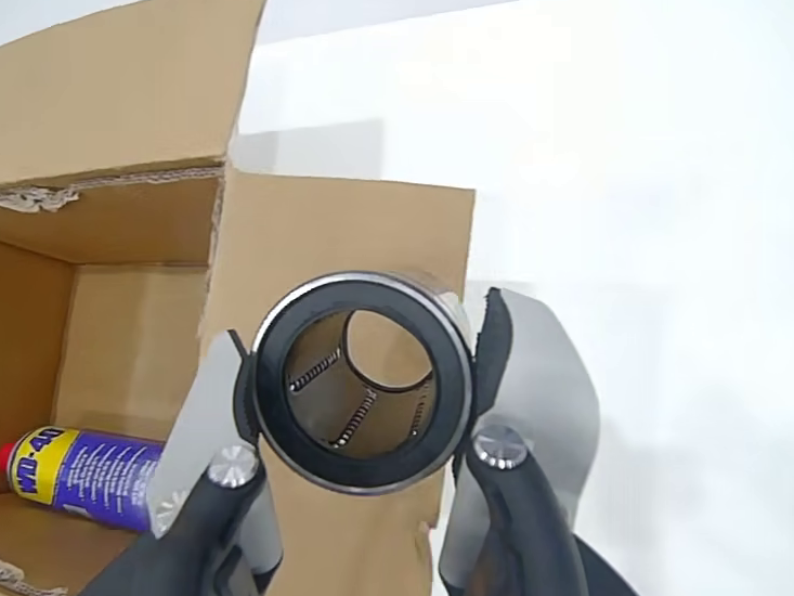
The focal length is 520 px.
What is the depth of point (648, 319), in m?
0.32
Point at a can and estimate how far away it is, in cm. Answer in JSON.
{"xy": [81, 471], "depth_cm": 38.1}
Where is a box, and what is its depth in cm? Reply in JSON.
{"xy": [28, 242], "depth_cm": 42.7}
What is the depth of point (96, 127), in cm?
29.5
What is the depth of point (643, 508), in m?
0.30
